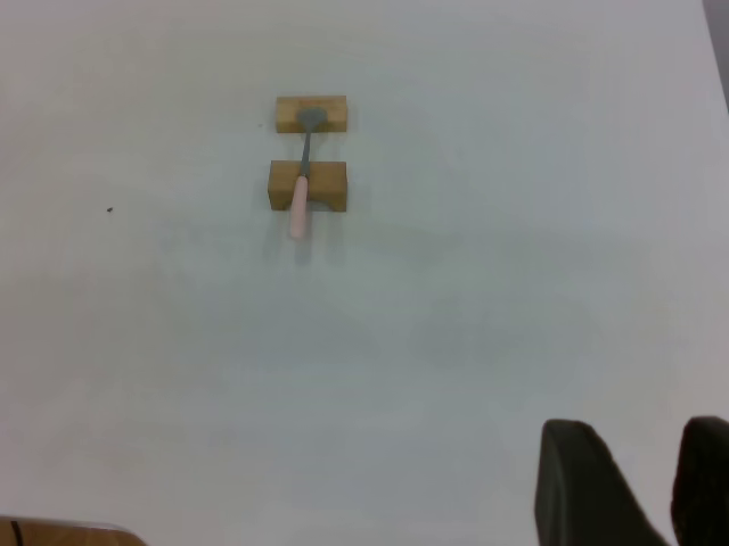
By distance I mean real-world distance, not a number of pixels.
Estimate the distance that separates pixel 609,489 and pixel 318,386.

Approx. 16 in

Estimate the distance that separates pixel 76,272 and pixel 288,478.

Approx. 9 in

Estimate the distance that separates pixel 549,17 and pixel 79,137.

Approx. 18 in

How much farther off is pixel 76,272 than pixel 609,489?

Approx. 17 in

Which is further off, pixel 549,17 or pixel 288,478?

Pixel 549,17

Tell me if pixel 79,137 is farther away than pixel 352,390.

Yes

